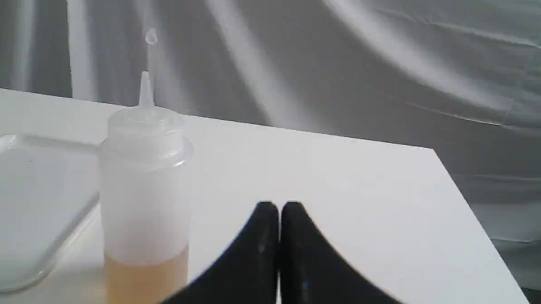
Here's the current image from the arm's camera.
What's the z-distance of the bottle from the camera?
11.8 inches
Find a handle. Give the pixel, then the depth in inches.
No handle in view, so I can't say.
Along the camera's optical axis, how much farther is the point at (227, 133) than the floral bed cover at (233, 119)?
I don't see the floral bed cover anywhere in the frame.
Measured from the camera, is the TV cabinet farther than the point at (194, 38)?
I don't see any TV cabinet in this image.
